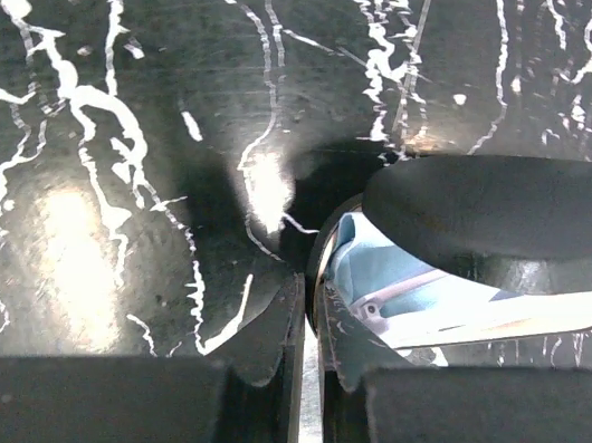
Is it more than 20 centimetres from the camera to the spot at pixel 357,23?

No.

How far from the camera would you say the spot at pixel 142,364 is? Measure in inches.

1.4 inches.

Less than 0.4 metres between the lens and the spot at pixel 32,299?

Yes.

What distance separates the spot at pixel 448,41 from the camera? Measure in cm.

16.4 centimetres.

